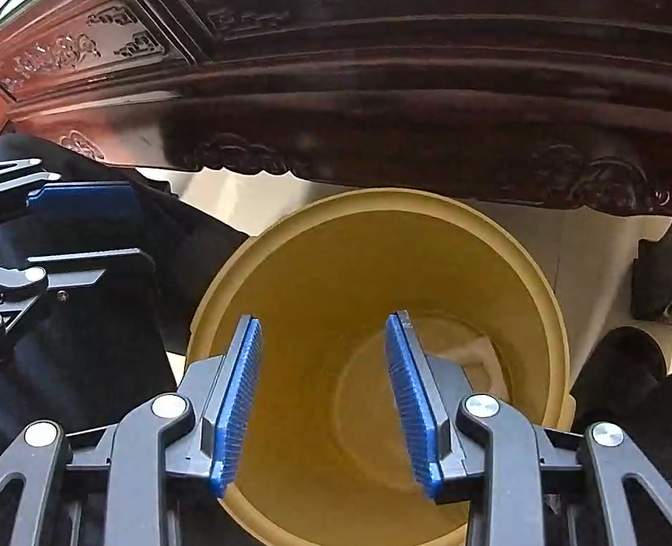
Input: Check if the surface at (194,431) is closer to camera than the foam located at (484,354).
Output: Yes
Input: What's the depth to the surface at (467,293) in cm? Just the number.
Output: 42.5
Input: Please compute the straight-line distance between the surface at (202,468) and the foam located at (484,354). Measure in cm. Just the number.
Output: 45.6
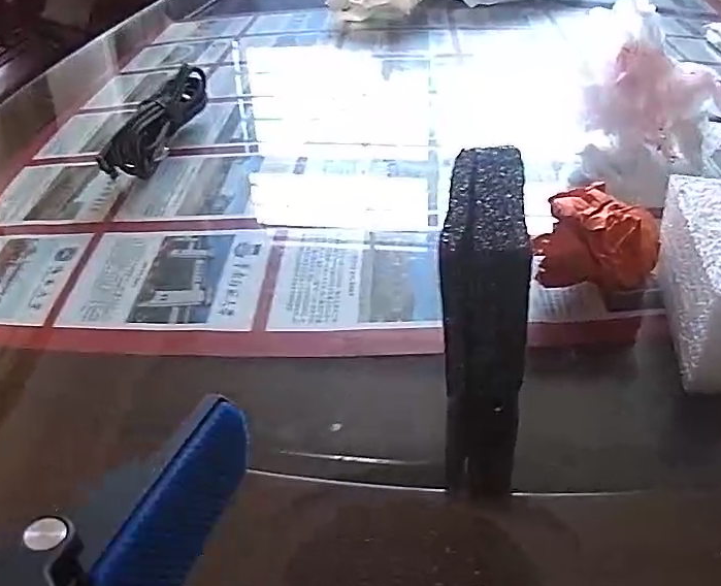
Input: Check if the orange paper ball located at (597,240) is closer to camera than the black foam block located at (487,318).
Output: No
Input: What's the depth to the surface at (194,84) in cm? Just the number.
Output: 42.0
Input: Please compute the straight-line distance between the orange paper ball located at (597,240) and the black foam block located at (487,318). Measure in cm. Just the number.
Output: 7.5
